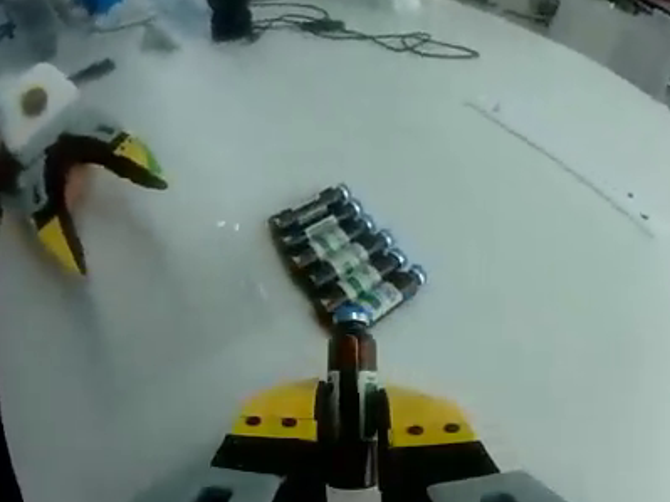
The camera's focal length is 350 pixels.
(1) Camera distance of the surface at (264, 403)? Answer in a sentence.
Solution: The distance from the camera to the surface at (264, 403) is 93 millimetres.
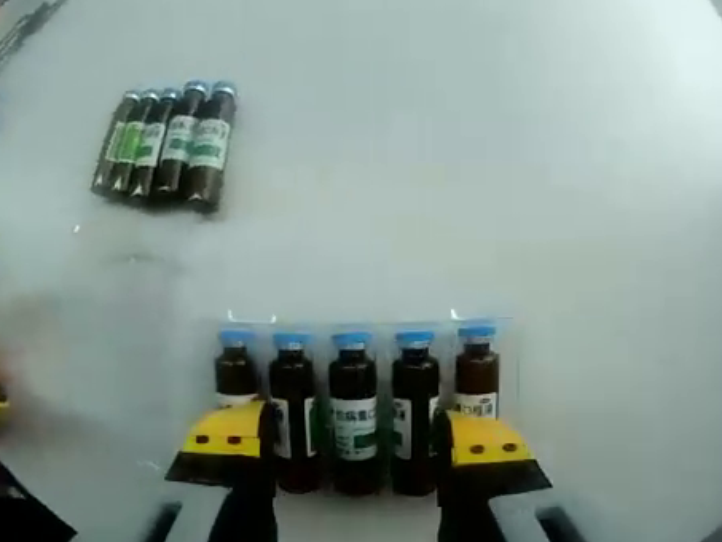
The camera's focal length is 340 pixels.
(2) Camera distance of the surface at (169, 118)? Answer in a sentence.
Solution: The distance from the camera to the surface at (169, 118) is 148 millimetres.
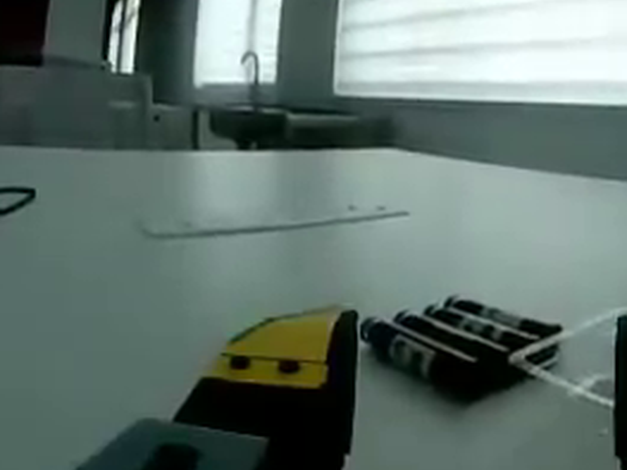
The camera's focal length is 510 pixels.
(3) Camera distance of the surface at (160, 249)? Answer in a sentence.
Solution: The distance from the camera to the surface at (160, 249) is 470 millimetres.
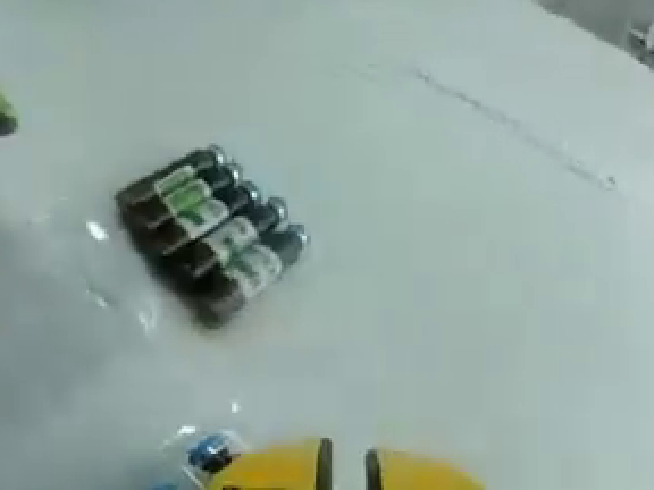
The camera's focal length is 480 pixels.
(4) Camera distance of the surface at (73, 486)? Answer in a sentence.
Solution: The distance from the camera to the surface at (73, 486) is 147 millimetres.
